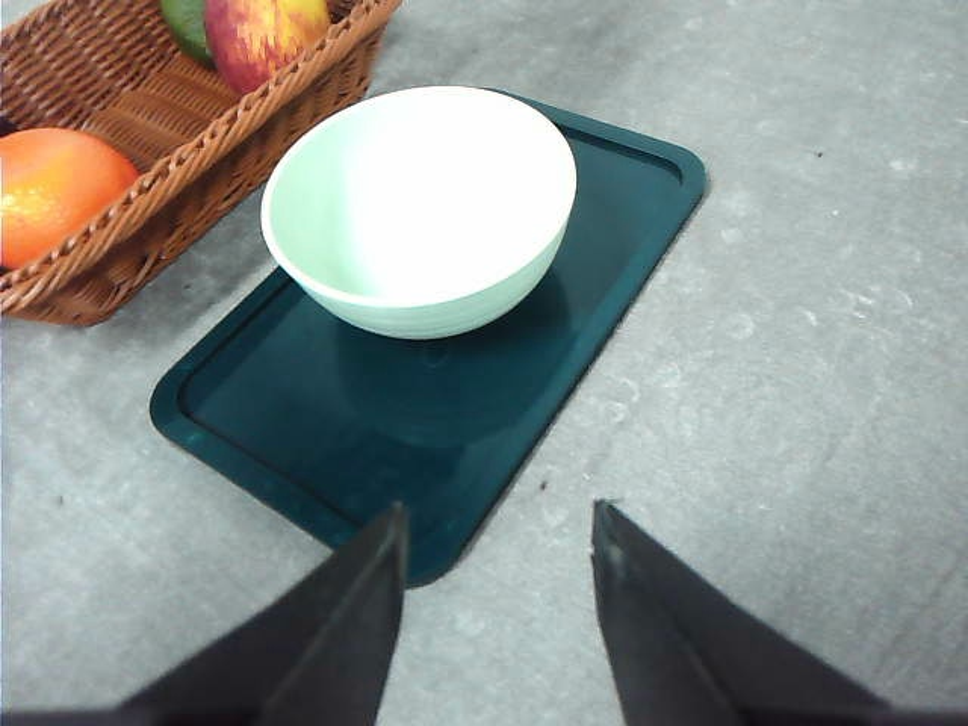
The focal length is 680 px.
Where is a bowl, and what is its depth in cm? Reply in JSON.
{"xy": [418, 207], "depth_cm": 34.6}
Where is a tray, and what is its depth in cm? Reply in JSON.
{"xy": [338, 422], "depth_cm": 29.8}
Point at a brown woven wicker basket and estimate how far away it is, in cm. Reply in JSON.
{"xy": [99, 67], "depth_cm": 42.7}
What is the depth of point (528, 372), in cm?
30.4
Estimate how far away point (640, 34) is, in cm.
44.7
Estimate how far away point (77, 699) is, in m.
0.247
